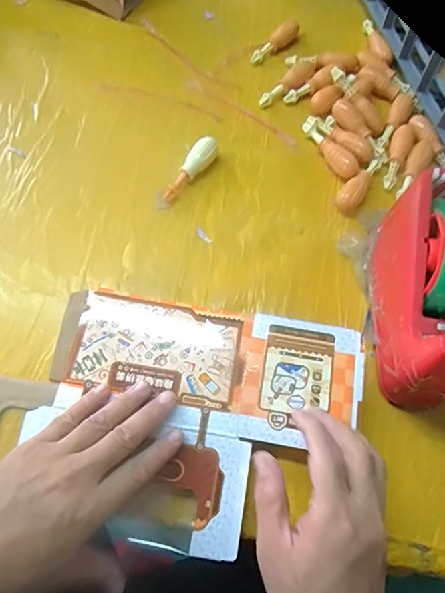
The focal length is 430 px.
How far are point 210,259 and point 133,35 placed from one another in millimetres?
385

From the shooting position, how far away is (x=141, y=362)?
1.266 feet

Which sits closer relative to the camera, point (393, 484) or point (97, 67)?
point (393, 484)

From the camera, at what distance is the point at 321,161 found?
21.11 inches

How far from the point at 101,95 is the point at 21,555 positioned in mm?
516

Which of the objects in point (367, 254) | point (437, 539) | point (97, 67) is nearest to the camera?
point (437, 539)

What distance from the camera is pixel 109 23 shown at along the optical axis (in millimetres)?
622

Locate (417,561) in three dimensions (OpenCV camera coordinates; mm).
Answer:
(159, 216, 353)

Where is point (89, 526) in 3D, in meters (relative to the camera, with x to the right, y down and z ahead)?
(-0.092, 0.158, 0.298)

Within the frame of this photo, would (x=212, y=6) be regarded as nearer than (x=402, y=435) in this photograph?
No

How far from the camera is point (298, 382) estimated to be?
0.386 meters

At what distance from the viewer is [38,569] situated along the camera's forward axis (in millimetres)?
276

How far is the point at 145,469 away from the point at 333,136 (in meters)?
0.435

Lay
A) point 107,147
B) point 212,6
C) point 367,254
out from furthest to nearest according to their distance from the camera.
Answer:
point 212,6, point 107,147, point 367,254

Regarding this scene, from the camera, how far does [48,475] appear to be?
0.300 m

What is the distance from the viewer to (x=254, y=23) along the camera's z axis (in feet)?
2.134

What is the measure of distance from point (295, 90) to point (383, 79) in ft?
0.396

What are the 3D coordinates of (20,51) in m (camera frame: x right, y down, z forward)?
(-0.275, -0.333, 0.589)

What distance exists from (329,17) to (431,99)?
21.9 cm

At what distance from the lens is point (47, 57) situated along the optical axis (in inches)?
23.07

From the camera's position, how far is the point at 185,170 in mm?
496

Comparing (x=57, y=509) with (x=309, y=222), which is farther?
(x=309, y=222)

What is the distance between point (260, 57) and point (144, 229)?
0.322 meters
